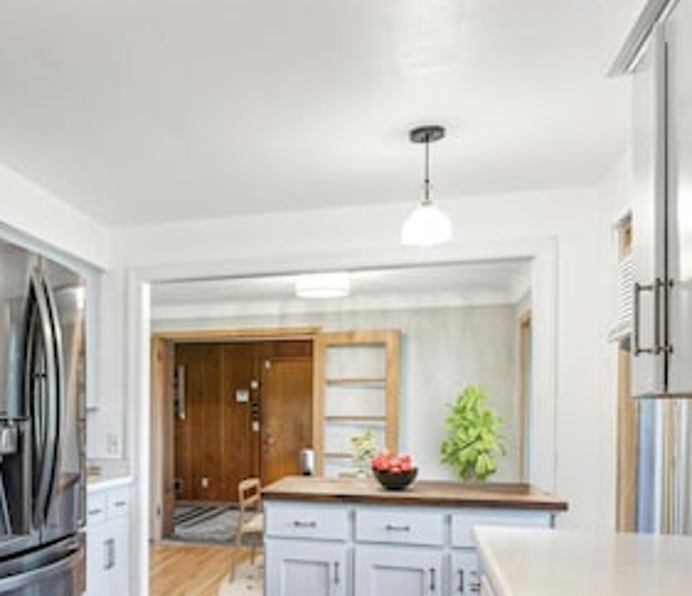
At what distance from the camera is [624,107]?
2651mm

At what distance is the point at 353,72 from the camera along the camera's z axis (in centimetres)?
245

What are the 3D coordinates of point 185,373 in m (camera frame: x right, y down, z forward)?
(-1.99, 1.00, 8.34)

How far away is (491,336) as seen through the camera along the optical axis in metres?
6.31

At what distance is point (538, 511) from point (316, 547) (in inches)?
41.1

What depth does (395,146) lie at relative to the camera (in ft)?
9.90

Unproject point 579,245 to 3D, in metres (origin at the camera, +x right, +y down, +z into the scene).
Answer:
(1.14, -0.22, 3.41)

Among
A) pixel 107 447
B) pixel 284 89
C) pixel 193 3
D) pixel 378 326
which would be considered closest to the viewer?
pixel 193 3

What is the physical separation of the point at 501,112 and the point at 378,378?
413cm

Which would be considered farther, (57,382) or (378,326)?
(378,326)

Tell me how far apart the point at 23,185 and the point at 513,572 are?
2.89 m

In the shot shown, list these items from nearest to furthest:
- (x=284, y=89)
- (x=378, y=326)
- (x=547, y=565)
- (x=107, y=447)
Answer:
(x=547, y=565) < (x=284, y=89) < (x=107, y=447) < (x=378, y=326)

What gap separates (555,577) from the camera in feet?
4.56

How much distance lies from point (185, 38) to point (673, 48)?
1.40m

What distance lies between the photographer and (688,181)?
4.43 ft

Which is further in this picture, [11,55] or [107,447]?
[107,447]

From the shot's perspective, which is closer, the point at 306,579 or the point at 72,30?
the point at 72,30

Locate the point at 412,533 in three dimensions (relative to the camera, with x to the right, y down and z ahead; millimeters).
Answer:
(304, 1088, 2944)

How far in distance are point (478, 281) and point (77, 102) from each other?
4128 mm

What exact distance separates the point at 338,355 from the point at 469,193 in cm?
344

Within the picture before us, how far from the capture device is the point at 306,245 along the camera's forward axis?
12.4 ft

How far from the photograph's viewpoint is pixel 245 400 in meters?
8.08

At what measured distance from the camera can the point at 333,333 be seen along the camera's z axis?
669 cm
